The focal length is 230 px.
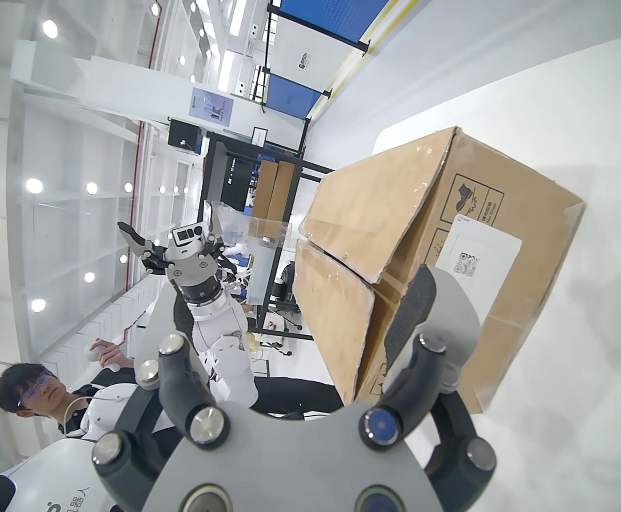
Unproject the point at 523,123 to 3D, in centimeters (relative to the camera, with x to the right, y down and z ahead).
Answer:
(25.8, -15.8, 24.7)

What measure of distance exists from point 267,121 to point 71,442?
14.795ft

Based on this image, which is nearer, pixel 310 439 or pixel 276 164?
pixel 310 439

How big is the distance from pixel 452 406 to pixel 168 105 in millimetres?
4969

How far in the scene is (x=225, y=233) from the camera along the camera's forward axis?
343mm

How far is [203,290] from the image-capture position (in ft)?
1.206

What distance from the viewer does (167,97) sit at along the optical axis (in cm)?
362.6

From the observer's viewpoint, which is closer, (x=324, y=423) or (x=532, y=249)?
(x=324, y=423)

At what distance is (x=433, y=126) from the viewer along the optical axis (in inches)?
15.96

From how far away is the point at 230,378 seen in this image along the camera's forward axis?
17.36 inches

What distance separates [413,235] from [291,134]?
4.501m

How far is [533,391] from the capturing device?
20.2cm

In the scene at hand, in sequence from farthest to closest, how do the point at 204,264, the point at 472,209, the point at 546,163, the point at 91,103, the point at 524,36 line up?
the point at 91,103, the point at 524,36, the point at 204,264, the point at 546,163, the point at 472,209

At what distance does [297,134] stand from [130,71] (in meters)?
2.797

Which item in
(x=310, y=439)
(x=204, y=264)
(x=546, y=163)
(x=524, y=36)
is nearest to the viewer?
(x=310, y=439)

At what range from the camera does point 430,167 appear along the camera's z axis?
163mm

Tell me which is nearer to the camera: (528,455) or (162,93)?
(528,455)

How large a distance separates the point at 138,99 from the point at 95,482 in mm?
4962

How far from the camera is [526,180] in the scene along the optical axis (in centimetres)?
17.1

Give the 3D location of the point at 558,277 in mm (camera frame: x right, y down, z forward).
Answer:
(239, 17, 201)

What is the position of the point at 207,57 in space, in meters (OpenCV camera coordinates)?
(-1.957, -4.110, 4.490)

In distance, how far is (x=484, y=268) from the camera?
186 millimetres

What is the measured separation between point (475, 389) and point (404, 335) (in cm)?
22.6
